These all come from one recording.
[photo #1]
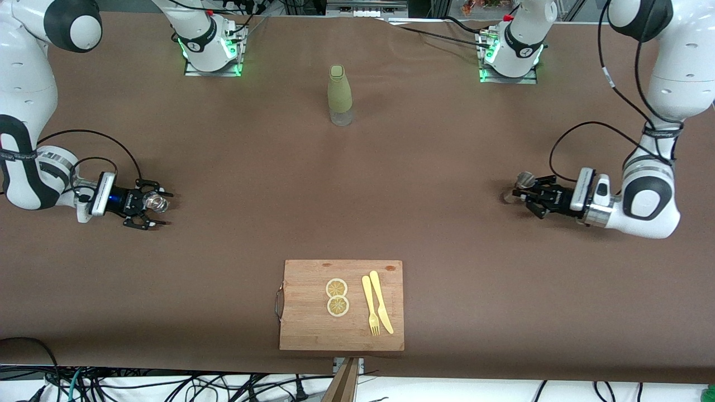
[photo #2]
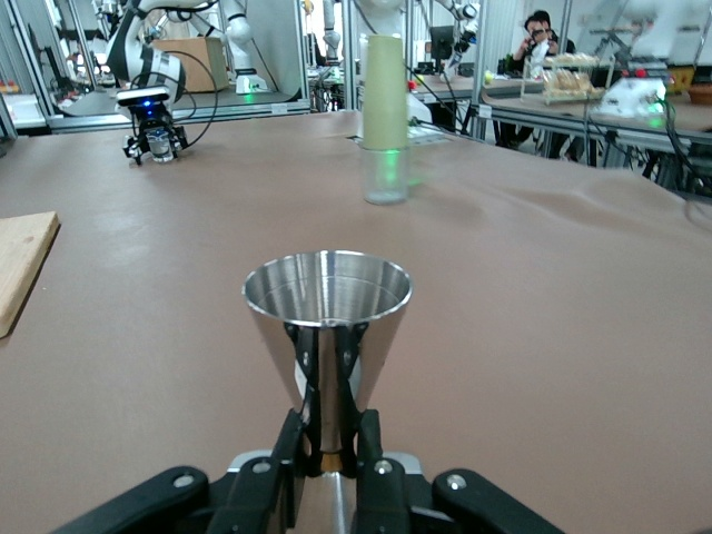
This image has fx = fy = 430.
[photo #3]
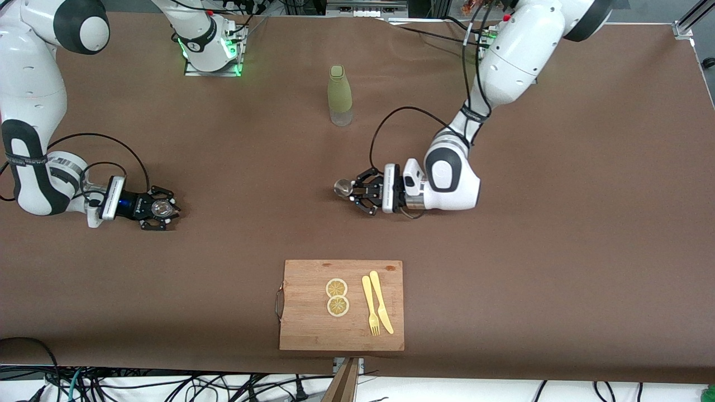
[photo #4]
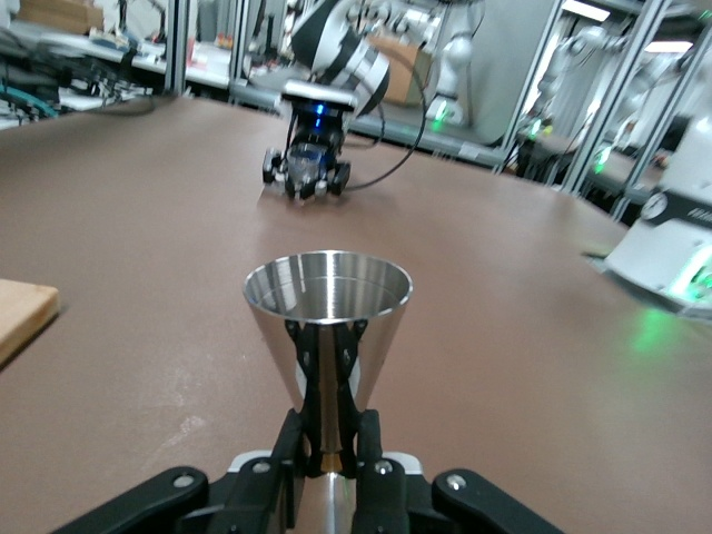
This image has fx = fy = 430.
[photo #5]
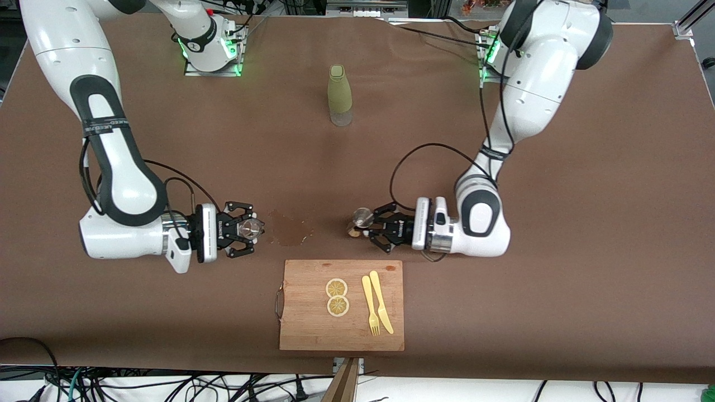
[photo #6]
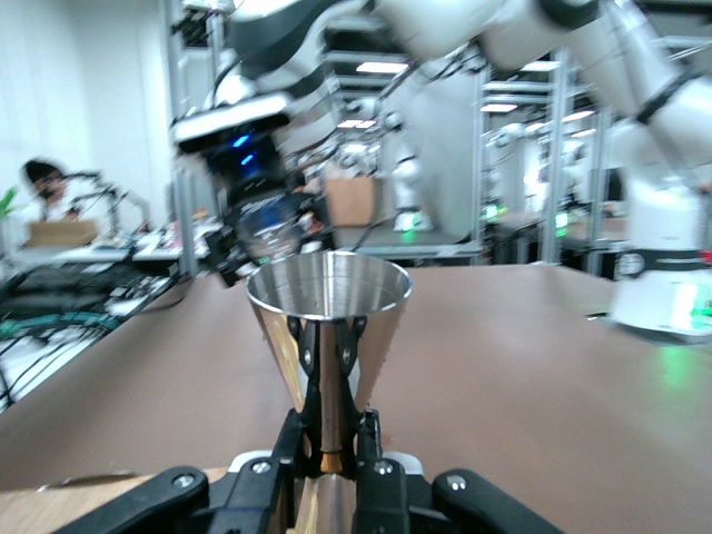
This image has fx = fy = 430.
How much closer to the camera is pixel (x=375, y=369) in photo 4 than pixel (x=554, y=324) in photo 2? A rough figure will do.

24 cm

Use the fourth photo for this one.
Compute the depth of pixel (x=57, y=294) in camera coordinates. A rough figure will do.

~30 cm

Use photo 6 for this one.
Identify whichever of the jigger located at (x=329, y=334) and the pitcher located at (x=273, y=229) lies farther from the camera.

the pitcher

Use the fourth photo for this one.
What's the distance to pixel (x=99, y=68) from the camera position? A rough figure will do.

~101 cm

